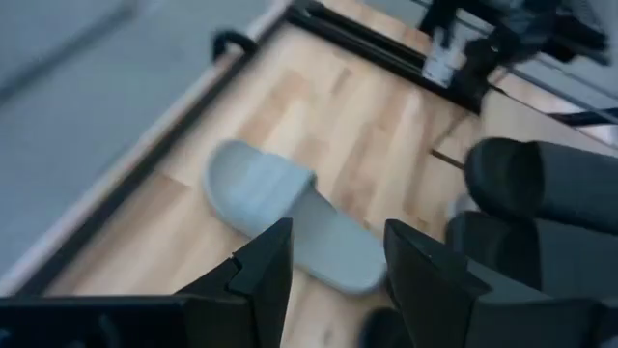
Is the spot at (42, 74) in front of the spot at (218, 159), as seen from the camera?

No

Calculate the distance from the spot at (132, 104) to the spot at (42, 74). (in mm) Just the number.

418

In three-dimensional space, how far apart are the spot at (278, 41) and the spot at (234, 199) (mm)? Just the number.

355

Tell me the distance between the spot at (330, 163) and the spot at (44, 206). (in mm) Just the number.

1186

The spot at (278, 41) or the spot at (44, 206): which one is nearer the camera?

spot at (278, 41)

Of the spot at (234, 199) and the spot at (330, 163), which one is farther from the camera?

spot at (330, 163)

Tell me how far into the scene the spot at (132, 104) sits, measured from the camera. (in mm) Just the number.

1413

